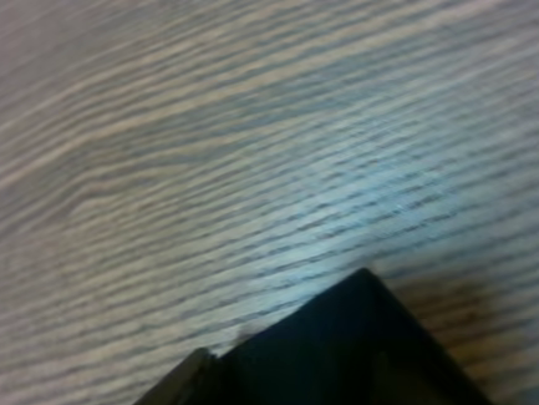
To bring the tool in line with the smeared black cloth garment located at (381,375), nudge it right.
